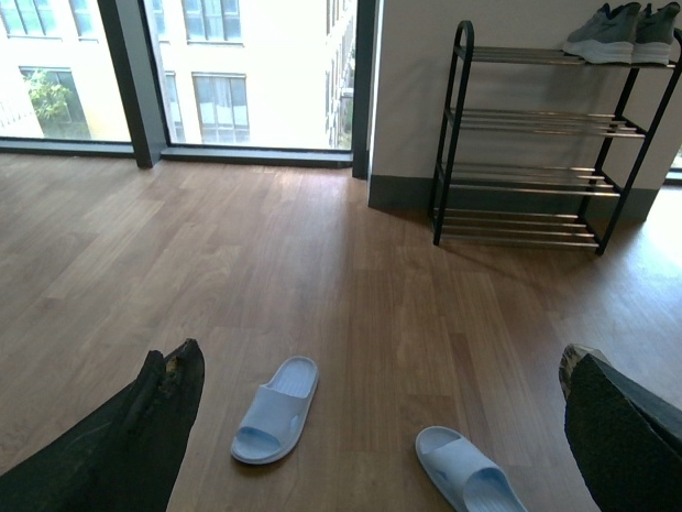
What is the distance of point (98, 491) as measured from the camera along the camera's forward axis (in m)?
0.06

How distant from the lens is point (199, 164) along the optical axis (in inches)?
69.86

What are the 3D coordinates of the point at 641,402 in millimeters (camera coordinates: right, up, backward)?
(53, -26, -77)

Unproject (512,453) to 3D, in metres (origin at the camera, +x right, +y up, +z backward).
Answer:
(0.277, -0.319, -0.703)

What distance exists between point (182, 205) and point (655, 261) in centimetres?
141.4

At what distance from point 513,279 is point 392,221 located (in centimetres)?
41.5

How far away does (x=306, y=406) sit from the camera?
0.74 meters

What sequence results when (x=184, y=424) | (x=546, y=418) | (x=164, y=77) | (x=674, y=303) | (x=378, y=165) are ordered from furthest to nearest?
(x=164, y=77)
(x=378, y=165)
(x=674, y=303)
(x=546, y=418)
(x=184, y=424)

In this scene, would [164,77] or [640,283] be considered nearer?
[640,283]

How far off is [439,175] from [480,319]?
530mm

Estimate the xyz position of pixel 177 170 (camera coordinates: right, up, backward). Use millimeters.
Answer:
(-643, 337, -1724)

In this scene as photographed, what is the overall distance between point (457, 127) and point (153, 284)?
2.755 feet

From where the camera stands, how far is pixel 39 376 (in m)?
0.81

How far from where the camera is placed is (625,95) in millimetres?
1150

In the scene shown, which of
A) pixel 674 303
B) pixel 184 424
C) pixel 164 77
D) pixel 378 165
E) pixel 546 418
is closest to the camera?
pixel 184 424

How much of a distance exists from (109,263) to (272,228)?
449 mm

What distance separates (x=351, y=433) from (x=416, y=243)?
64.6 centimetres

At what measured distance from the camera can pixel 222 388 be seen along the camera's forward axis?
0.80 metres

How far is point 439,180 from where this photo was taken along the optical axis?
135.7 centimetres

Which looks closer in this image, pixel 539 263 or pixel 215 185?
pixel 539 263

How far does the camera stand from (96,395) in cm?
77.4

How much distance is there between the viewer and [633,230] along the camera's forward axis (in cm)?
133.2

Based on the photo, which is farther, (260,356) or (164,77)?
(164,77)
